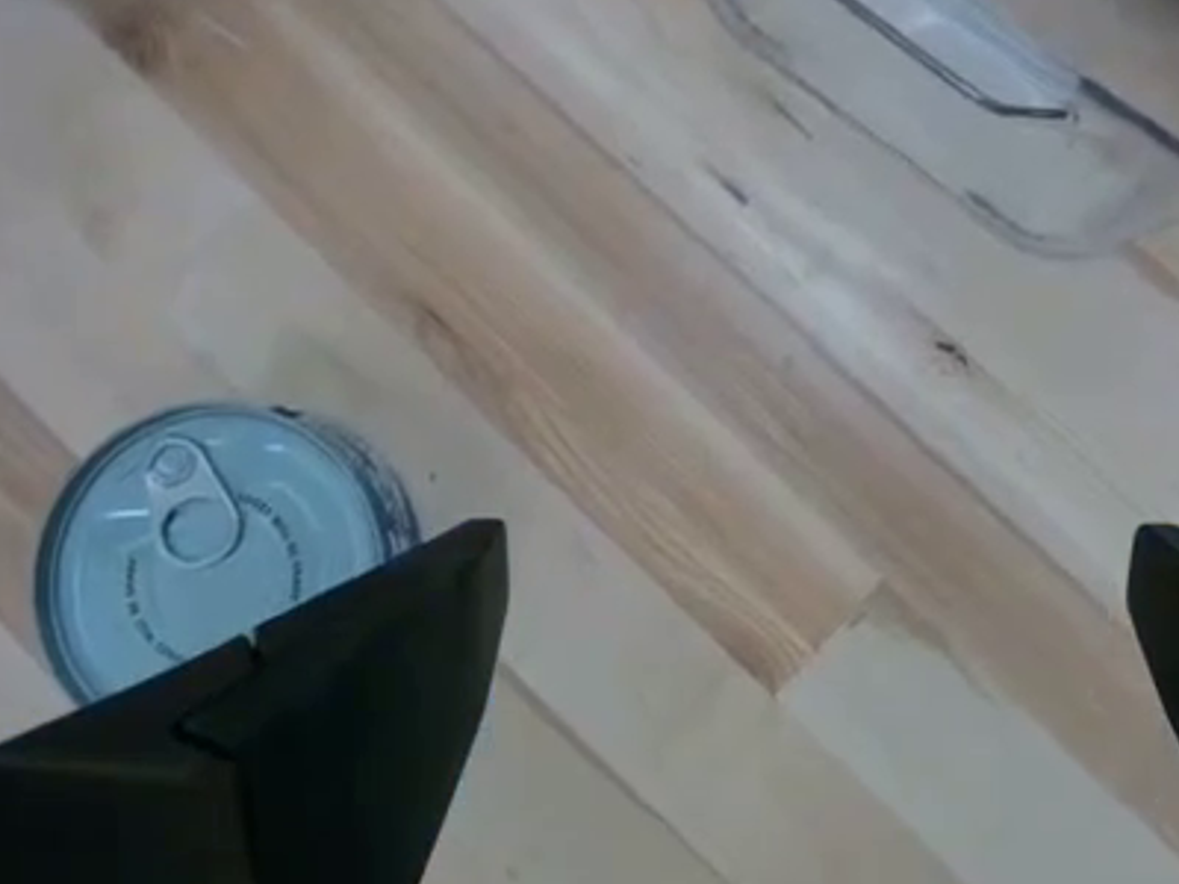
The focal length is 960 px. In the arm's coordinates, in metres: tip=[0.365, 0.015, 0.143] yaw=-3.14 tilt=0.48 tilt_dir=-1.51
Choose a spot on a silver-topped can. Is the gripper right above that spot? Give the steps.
Silver-topped can: at (204, 546)
Going straight down, the gripper lands at: (788, 529)
Gap right in the image ≈ -0.144 m
Gap up in the image ≈ -0.005 m
Image right, in the arm's axes = (cos(yaw), sin(yaw)) = (cos(-3.14), sin(-3.14)) = (-1.000, -0.002)
Image up, in the arm's axes = (-sin(yaw), cos(yaw)) = (0.002, -1.000)
Move = gap right × image right + gap up × image up = -0.144 × (-1.000, -0.002) + (-0.005) × (0.002, -1.000) = (0.144, 0.005) m
Target = tip + move = (0.365, 0.015) + (0.144, 0.005) = (0.509, 0.020) m
Distance to move = √(0.144² + 0.005²) = 0.144 m
Lined up (within 0.02 m)? 0.144 ≥ 0.02, so no
